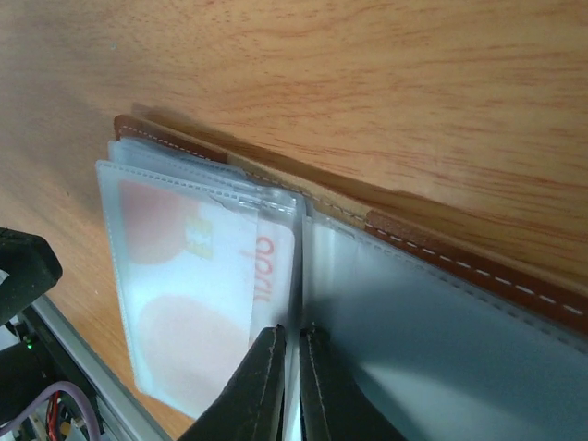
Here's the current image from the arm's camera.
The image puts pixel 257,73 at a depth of 8 centimeters.
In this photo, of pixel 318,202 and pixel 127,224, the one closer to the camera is pixel 318,202.
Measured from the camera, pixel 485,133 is 6 centimeters away.
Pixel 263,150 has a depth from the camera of 9 centimeters.
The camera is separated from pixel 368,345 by 8 centimeters.
